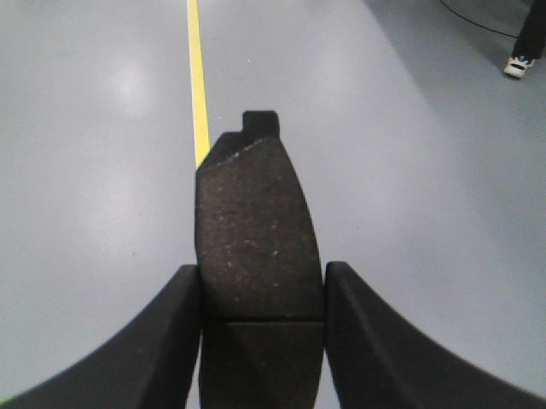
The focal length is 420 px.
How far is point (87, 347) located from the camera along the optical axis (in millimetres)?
1065

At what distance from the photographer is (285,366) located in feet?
0.41

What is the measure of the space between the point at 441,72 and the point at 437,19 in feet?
1.80

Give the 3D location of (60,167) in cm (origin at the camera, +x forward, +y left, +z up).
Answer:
(149.5, 71.3, 6.7)

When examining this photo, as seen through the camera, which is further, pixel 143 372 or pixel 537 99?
pixel 537 99

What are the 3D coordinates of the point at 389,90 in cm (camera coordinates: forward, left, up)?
(186.9, -56.4, 42.5)

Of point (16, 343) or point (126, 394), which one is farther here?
point (16, 343)

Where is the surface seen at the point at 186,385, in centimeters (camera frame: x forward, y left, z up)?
(10.9, 2.0, -5.1)

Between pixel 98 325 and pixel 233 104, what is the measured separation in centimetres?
102.0

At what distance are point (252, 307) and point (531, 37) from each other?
2326 mm

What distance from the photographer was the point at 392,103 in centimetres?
180.7

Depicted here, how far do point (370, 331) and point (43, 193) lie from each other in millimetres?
1524

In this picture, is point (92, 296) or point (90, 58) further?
point (90, 58)

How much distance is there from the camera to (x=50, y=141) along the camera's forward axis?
5.204ft

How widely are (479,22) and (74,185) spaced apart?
88.37 inches

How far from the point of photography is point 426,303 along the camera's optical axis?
118.3 cm

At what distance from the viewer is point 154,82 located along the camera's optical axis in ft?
6.08

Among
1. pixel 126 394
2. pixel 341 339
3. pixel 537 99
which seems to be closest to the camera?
pixel 126 394

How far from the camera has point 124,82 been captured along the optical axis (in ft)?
6.05

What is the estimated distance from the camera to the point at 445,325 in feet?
3.75

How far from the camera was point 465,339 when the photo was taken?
1121 mm

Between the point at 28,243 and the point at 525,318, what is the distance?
145.6 centimetres

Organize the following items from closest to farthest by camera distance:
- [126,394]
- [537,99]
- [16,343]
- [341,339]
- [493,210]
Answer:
1. [126,394]
2. [341,339]
3. [16,343]
4. [493,210]
5. [537,99]
